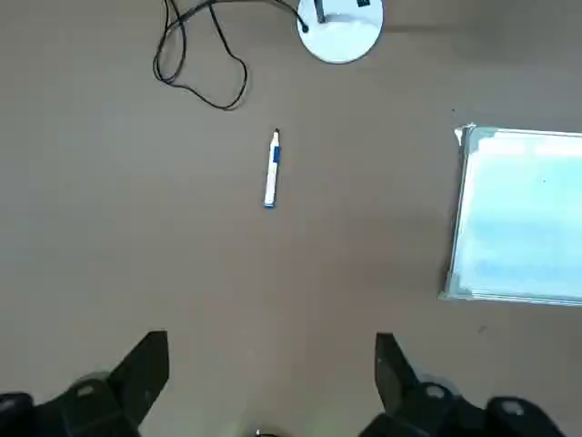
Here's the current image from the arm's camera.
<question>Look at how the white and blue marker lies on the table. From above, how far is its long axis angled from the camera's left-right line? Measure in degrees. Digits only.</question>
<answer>84</answer>
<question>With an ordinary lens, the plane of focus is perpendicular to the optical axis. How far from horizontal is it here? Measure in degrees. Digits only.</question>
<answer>7</answer>
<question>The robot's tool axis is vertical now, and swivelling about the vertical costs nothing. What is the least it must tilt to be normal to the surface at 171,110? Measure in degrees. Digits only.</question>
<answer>0</answer>
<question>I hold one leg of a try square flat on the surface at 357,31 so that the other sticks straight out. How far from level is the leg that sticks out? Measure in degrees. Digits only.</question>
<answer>89</answer>
